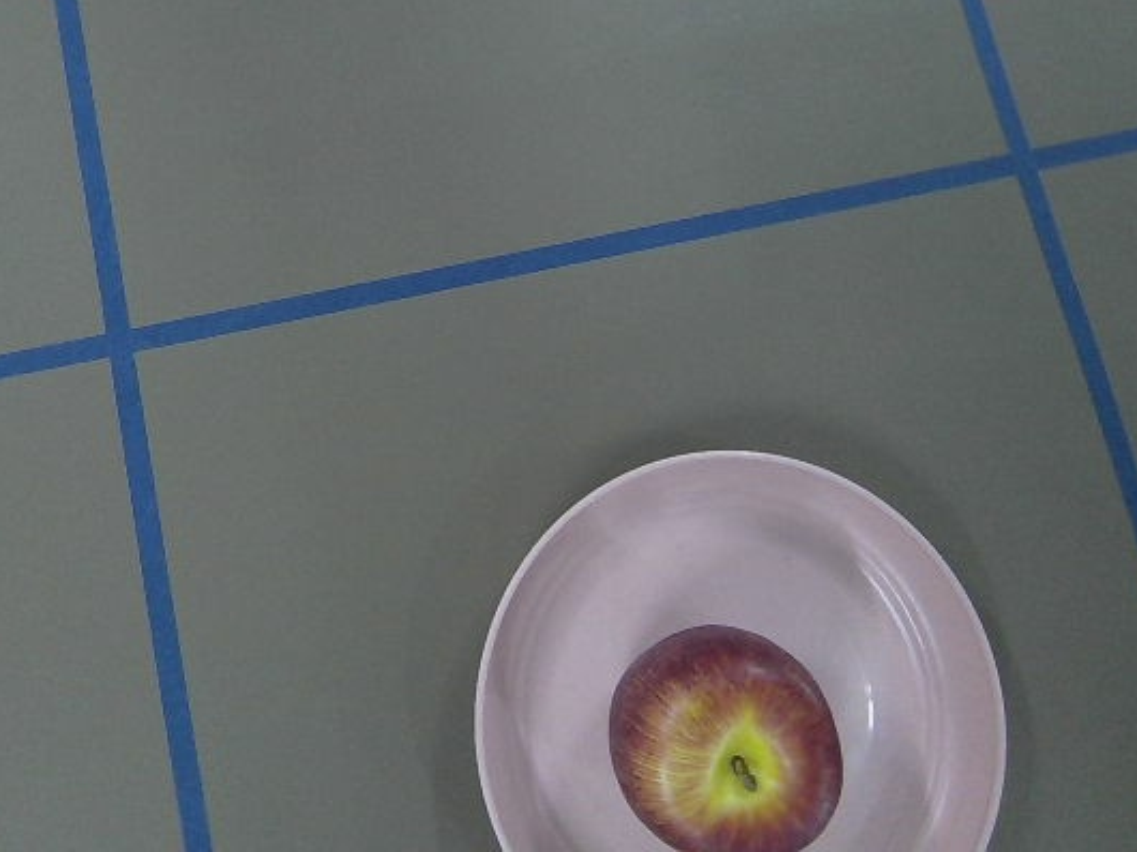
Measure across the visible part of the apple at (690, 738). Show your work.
True span ≈ 7.5 cm
Endpoints: (610, 738), (837, 738)
Span in pixels = 837 - 610 = 227 px
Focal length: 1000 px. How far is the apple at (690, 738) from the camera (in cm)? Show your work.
Depth = focal length × true span / span in pixels = 1000 × 7.5 / 227 = 33.0 cm
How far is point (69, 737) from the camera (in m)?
0.39
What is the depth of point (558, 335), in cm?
42.4
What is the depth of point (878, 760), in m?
0.39
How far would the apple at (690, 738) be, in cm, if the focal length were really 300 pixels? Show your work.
Depth = focal length × true span / span in pixels = 300 × 7.5 / 227 = 9.9 cm
